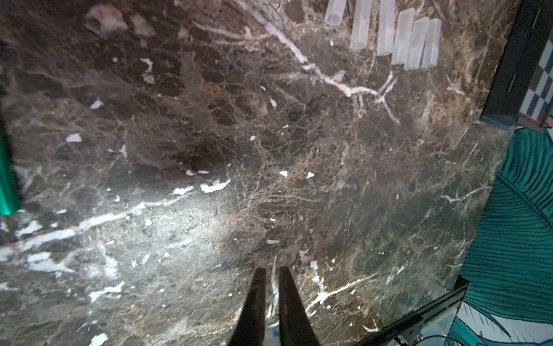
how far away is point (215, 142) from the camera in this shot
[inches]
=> 5.3 inches
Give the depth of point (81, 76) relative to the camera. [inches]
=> 3.9 inches
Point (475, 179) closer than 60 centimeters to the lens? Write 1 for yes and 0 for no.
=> 1
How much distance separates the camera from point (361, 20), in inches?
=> 6.0 inches
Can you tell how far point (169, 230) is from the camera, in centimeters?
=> 13.6 centimeters
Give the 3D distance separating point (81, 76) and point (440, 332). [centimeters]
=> 75.6 centimeters
